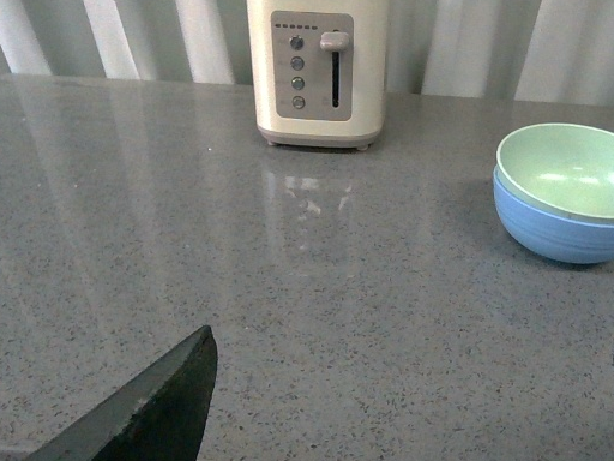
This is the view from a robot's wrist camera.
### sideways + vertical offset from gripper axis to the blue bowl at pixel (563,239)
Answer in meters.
0.136 m right, 0.104 m down

